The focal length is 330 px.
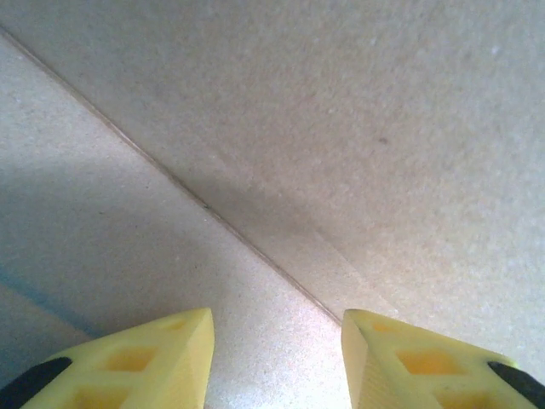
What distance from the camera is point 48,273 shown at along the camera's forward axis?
8.3 centimetres

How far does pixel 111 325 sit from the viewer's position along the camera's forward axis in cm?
9.0

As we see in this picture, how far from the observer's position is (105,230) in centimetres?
9.4

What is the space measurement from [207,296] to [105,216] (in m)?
0.041

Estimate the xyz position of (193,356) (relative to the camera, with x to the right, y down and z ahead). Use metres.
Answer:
(-0.018, 0.035, 0.076)

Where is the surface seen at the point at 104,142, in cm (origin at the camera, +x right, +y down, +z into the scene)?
(-5.1, -1.9, 10.0)

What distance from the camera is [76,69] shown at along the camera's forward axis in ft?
0.314

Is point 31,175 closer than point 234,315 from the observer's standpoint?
Yes

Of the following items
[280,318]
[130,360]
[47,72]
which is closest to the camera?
[130,360]

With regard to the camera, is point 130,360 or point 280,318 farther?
point 280,318

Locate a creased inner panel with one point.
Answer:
(384, 128)

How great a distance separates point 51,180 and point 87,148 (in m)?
0.014

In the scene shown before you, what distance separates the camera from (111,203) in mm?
97

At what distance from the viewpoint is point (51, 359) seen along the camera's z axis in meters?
0.064

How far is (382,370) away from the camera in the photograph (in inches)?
2.38

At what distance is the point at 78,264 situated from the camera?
88 mm

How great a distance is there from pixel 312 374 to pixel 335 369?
14mm

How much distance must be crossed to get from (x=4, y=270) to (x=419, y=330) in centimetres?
9.8
